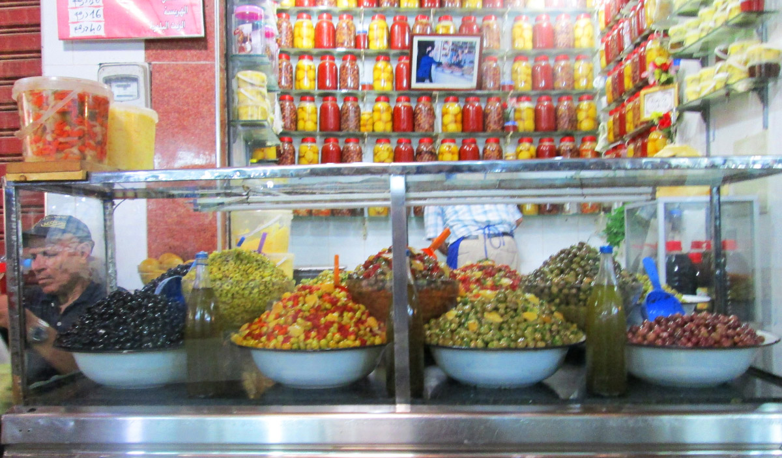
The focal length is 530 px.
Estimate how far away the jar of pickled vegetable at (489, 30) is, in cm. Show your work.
Edges: (490, 14), (491, 49)
Real span: about 29.4 cm
Apparent span = sqrt((491 - 490)^2 + (49 - 14)^2) = 35 px
Depth = focal length * real span / apparent span = 530 * 29.4 / 35 = 445.2 cm
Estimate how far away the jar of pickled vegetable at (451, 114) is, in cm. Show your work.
Edges: (451, 95), (451, 132)
Real span: about 31.4 cm
Apparent span = 132 - 95 = 37 px
Depth = focal length * real span / apparent span = 530 * 31.4 / 37 = 449.8 cm
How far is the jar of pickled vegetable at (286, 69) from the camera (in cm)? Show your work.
Edges: (286, 53), (285, 89)
Real span: about 30.0 cm
Apparent span = sqrt((286 - 285)^2 + (89 - 53)^2) = 36 px
Depth = focal length * real span / apparent span = 530 * 30.0 / 36 = 441.7 cm
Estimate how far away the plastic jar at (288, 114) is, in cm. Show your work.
Edges: (286, 94), (291, 130)
Real span: about 30.6 cm
Apparent span = sqrt((291 - 286)^2 + (130 - 94)^2) = 36 px
Depth = focal length * real span / apparent span = 530 * 30.6 / 36 = 450.5 cm
